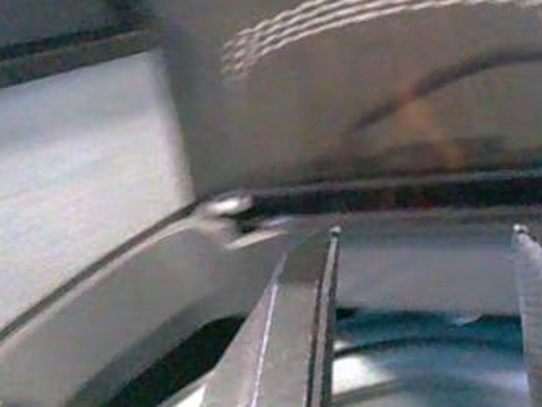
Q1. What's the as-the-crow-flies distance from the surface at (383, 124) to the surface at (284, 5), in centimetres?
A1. 11.8 cm

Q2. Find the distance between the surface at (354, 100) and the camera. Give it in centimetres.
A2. 49.8 cm

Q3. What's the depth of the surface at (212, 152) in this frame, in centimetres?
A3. 59.6 cm

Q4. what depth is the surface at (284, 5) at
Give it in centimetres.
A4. 49.5 cm

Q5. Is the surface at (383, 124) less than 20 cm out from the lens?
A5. nope

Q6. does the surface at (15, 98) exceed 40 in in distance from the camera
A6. nope

